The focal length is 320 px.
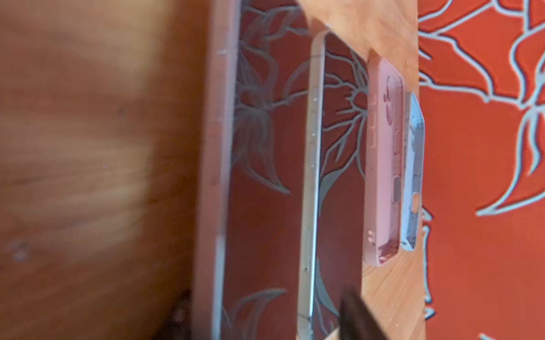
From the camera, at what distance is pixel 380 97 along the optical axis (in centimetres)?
26.1

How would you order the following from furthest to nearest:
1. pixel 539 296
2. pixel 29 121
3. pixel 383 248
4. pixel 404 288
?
pixel 539 296 > pixel 404 288 > pixel 383 248 > pixel 29 121

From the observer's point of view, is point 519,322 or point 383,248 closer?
point 383,248

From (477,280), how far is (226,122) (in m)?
0.55

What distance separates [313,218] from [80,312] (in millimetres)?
101

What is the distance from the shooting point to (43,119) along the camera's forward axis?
0.06 metres

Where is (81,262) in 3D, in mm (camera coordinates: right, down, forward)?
(-43, 19, 74)

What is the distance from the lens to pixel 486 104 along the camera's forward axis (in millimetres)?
470

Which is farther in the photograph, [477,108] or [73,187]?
[477,108]

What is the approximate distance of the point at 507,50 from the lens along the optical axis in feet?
1.47

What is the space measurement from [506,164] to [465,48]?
0.552ft

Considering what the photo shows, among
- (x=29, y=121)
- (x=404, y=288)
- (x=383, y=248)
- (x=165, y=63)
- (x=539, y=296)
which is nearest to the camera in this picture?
(x=29, y=121)

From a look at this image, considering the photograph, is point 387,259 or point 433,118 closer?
point 387,259

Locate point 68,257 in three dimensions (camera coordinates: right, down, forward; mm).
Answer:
(-45, 17, 72)

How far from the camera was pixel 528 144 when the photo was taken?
0.45m

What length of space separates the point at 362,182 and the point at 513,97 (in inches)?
15.12

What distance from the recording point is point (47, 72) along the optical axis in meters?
0.06

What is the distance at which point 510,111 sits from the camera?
17.97 inches

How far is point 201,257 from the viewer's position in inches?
3.22

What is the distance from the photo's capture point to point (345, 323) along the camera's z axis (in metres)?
0.10

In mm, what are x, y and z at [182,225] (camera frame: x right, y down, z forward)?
(-27, 15, 99)

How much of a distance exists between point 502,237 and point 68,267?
1.814 ft

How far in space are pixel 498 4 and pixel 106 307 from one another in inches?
22.83
